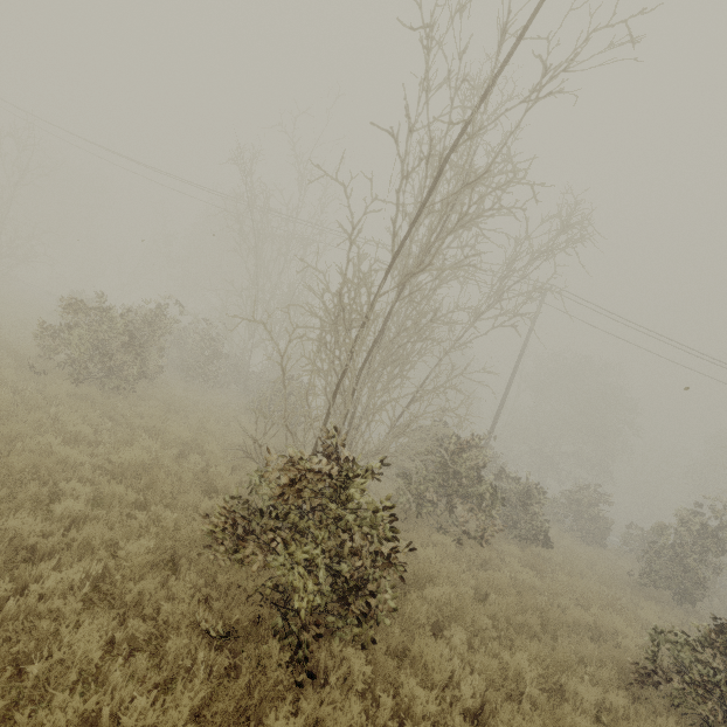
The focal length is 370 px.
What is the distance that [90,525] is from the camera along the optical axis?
4560 mm

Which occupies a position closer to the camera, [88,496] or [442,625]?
[88,496]

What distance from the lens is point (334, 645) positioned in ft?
14.2

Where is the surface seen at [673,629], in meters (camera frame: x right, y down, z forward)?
(5.41, 4.64, 6.47)

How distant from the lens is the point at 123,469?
6892mm

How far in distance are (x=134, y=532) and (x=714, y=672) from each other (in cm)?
929

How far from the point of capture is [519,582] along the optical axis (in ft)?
30.8

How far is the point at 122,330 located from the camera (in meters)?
10.8

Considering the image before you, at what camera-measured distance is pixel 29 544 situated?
167 inches

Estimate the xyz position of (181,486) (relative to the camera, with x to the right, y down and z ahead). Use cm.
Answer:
(-353, 241, 727)

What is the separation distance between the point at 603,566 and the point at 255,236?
2146 cm

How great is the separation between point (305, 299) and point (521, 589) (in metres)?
19.3

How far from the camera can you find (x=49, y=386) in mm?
9485

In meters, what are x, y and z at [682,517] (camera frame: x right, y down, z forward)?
(11.42, 5.52, 13.33)

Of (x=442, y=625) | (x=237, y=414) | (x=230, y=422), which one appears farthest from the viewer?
(x=237, y=414)

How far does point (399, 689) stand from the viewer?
4.25 meters

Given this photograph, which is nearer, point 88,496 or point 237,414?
point 88,496

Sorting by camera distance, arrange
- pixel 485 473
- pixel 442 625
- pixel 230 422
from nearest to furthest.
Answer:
1. pixel 442 625
2. pixel 230 422
3. pixel 485 473

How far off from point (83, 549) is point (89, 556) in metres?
0.16

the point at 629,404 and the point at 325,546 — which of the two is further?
the point at 629,404

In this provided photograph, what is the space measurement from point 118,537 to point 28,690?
2215 millimetres

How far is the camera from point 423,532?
1068 centimetres
